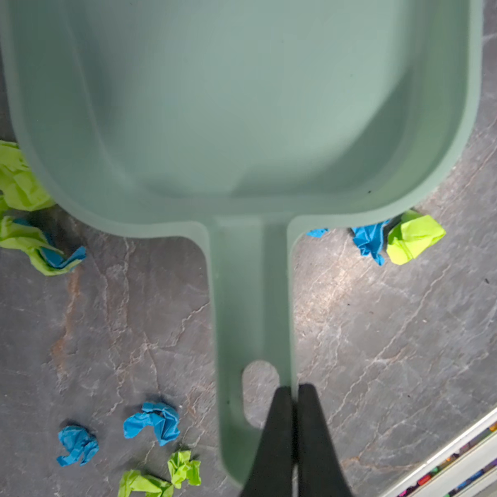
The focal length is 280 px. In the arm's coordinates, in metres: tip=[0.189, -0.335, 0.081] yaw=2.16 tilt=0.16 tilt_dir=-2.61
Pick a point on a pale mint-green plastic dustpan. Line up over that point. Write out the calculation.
Pale mint-green plastic dustpan: at (232, 125)
Spot straight below the gripper: (284, 299)
Offset right in the image ≈ -0.021 m
Offset up in the image ≈ 0.086 m
Image right, in the arm's axes = (cos(yaw), sin(yaw)) = (cos(2.16), sin(2.16)) = (-0.556, 0.831)
Image up, in the arm's axes = (-sin(yaw), cos(yaw)) = (-0.831, -0.556)
Move = offset right × image right + offset up × image up = -0.021 × (-0.556, 0.831) + 0.086 × (-0.831, -0.556) = (-0.060, -0.065) m
Goal = tip + move = (0.189, -0.335) + (-0.060, -0.065) = (0.129, -0.400) m
Length of the move = √((-0.060)² + (-0.065)²) = 0.088 m
Already lined up (within 0.02 m)? 0.088 ≥ 0.02, so no
